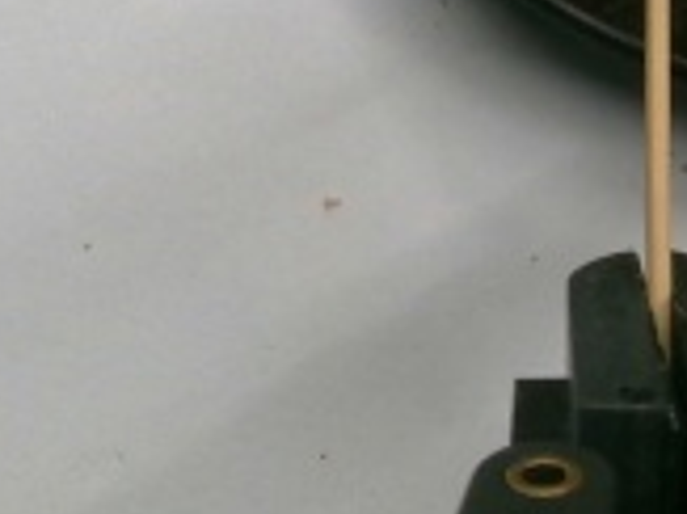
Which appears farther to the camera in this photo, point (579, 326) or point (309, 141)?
point (309, 141)

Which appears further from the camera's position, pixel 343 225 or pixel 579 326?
pixel 343 225

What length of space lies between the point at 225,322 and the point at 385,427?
30mm

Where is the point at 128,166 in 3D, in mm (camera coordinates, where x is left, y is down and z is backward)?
(33, -15, -161)

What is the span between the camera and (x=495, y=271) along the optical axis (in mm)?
144

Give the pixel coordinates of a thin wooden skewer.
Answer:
(655, 90)

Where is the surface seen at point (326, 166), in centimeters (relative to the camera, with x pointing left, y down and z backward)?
(0.2, -1.5, -15.8)

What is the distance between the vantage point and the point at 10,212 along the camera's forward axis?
0.517 ft

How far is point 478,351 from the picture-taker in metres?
0.136

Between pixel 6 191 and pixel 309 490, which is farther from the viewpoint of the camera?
pixel 6 191

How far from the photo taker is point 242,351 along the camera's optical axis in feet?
0.461

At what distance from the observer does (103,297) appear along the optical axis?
14.8 centimetres

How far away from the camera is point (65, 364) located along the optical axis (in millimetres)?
142

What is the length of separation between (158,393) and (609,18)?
0.088 meters

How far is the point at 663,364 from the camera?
7.9 cm

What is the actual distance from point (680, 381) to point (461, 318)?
2.38 inches

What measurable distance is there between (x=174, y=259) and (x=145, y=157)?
2.1 centimetres

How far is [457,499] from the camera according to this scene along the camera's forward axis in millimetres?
125
